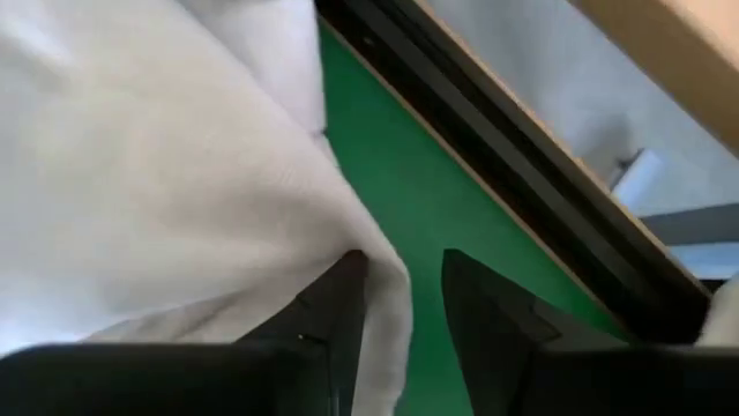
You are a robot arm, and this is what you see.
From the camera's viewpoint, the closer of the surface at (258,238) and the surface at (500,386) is the surface at (500,386).
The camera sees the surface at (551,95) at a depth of fifteen centimetres.
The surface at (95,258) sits eleven centimetres from the camera.
